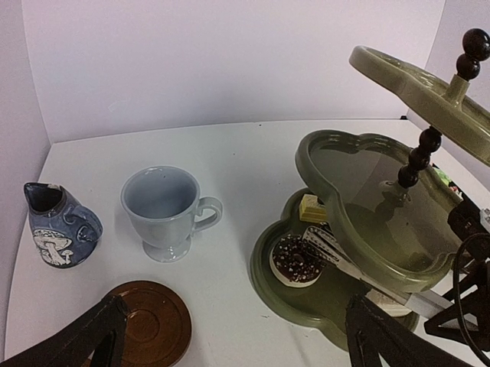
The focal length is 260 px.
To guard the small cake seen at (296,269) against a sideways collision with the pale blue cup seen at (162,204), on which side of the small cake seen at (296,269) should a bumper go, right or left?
left

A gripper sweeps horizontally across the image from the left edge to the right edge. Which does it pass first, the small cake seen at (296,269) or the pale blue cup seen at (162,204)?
the pale blue cup

